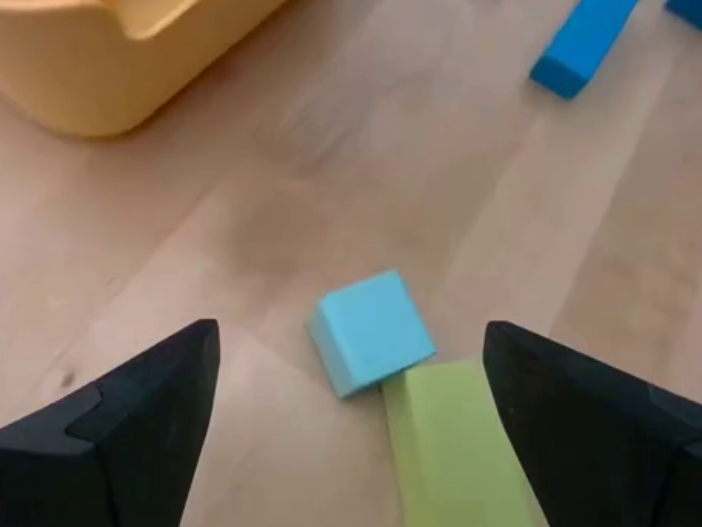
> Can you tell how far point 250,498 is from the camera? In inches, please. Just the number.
6.2
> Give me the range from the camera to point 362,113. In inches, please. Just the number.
8.8
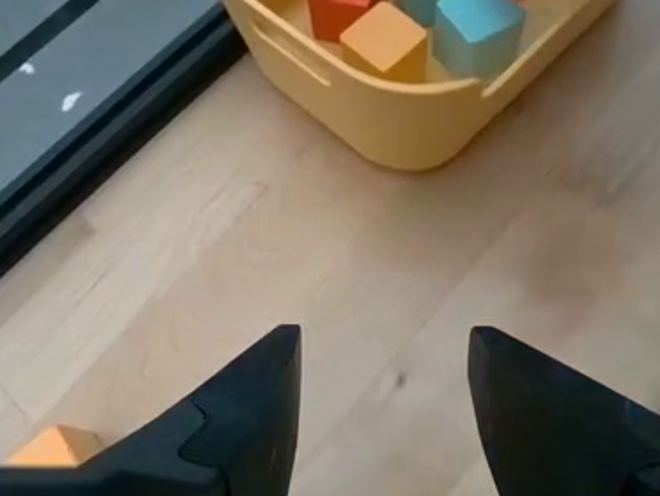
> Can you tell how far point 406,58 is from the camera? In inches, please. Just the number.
10.0
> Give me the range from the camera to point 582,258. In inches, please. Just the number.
9.5
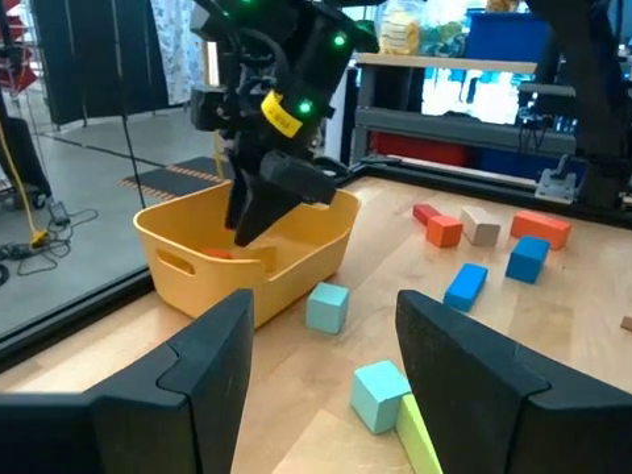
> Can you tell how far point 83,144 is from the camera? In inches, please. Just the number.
173.9
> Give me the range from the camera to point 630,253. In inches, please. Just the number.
22.0
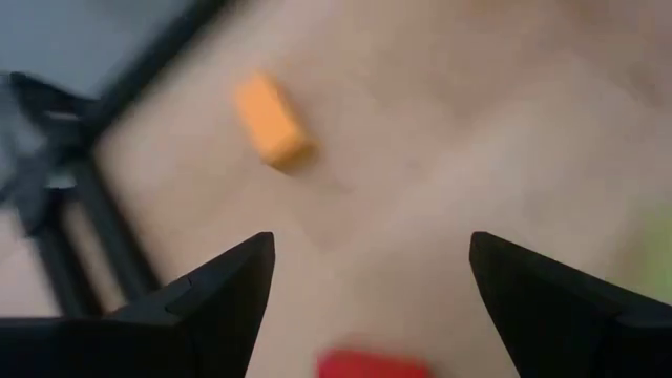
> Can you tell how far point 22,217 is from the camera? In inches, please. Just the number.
10.9
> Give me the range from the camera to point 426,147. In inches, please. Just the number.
8.5
